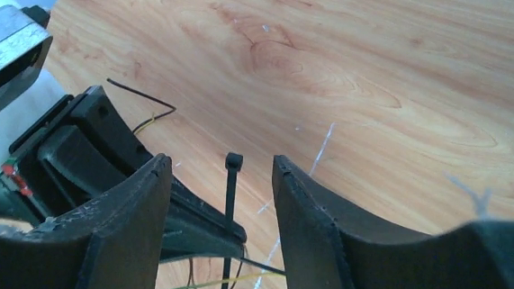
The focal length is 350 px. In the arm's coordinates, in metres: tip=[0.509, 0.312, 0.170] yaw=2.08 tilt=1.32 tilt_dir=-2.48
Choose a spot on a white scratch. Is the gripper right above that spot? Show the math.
White scratch: at (271, 256)
Going straight down, the gripper lands at: (313, 210)
Error right in the image ≈ -0.036 m
Error up in the image ≈ -0.032 m
Image right, in the arm's axes = (cos(yaw), sin(yaw)) = (cos(2.08), sin(2.08)) = (-0.487, 0.873)
Image up, in the arm's axes = (-sin(yaw), cos(yaw)) = (-0.873, -0.487)
Move = error right × image right + error up × image up = -0.036 × (-0.487, 0.873) + (-0.032) × (-0.873, -0.487) = (0.045, -0.016) m
Goal = tip + move = (0.509, 0.312) + (0.045, -0.016) = (0.554, 0.296) m
Distance to move = √(0.045² + (-0.016)²) = 0.048 m
Lined up (within 0.02 m)? 0.048 ≥ 0.02, so no
